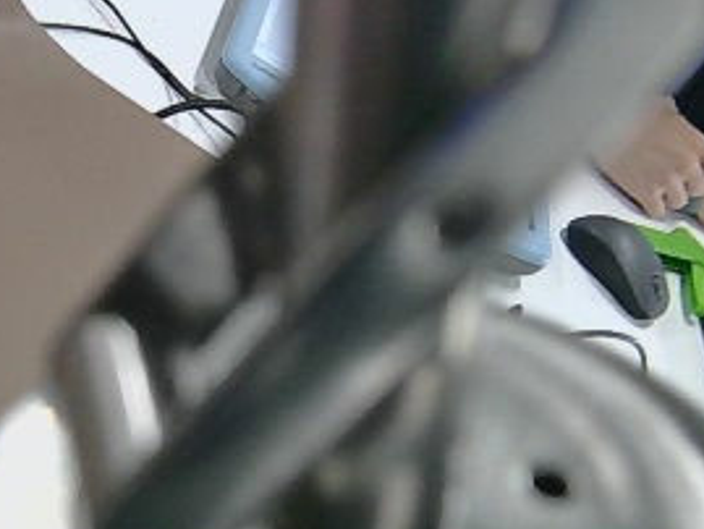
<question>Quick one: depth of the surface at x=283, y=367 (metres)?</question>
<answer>0.135 metres.</answer>
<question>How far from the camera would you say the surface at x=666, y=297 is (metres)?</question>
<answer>1.068 metres.</answer>
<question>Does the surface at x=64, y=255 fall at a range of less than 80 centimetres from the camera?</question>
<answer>Yes.</answer>
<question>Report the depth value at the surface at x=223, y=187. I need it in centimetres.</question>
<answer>15.8 centimetres.</answer>
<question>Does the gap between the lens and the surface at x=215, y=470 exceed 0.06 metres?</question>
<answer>Yes.</answer>
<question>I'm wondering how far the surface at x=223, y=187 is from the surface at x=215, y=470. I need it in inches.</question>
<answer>1.5 inches.</answer>
